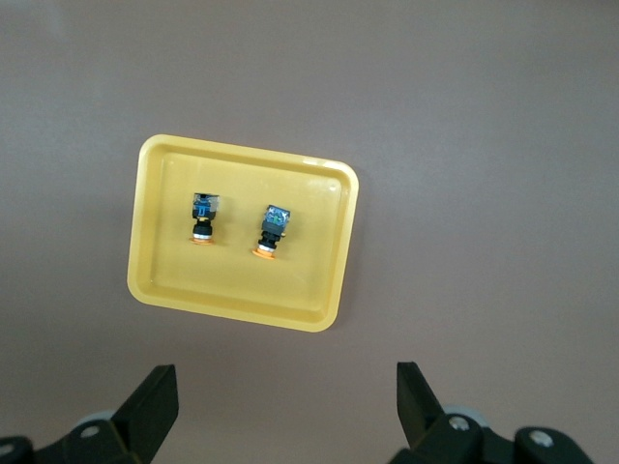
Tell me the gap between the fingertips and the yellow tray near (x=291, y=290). Roughly 44.0 cm.
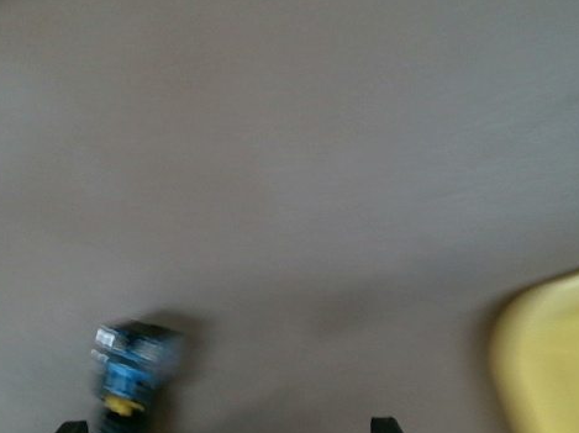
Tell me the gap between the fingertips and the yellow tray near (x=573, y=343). Roughly 19.1 cm.
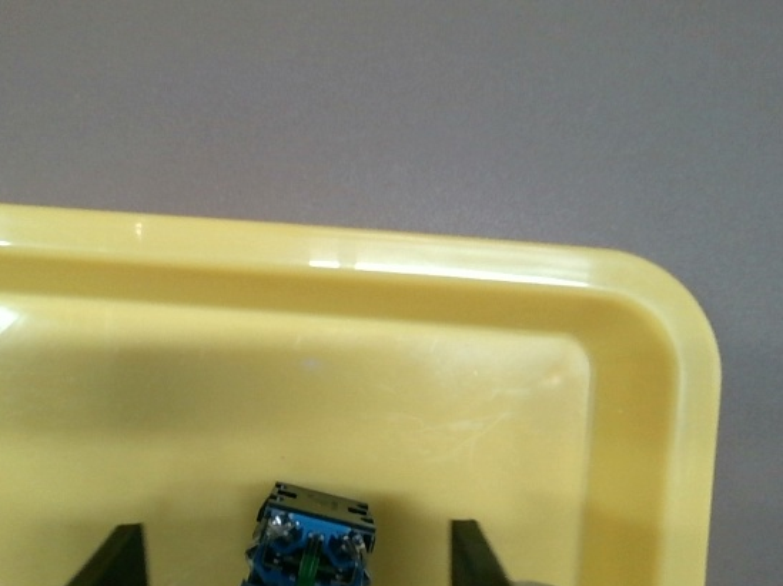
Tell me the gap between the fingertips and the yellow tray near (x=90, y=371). Roughly 8.9 cm.
